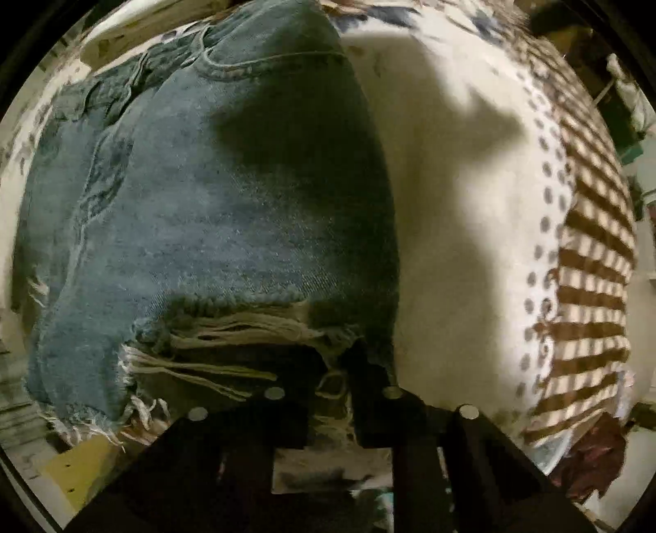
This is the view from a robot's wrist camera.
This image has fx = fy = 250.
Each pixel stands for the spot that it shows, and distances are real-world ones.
Euclidean the point at (371, 183)–the point at (502, 356):
15.1cm.
closer: the point at (172, 169) or the point at (493, 230):
The point at (172, 169).
the point at (502, 356) camera distance:
14.5cm.
the point at (209, 202) depth value:
12.2cm.
the point at (272, 193) to the point at (209, 202) straight line:
3.6cm.
